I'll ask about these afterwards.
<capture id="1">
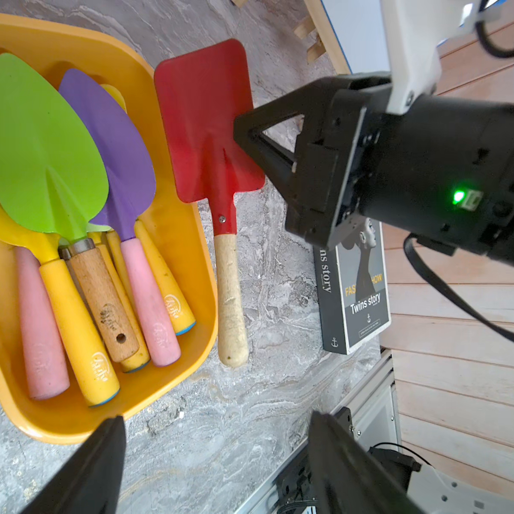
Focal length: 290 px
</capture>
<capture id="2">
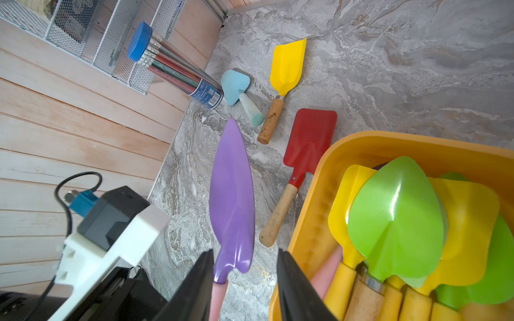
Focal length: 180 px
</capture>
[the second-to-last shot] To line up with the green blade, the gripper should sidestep left.
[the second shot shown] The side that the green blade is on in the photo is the right.
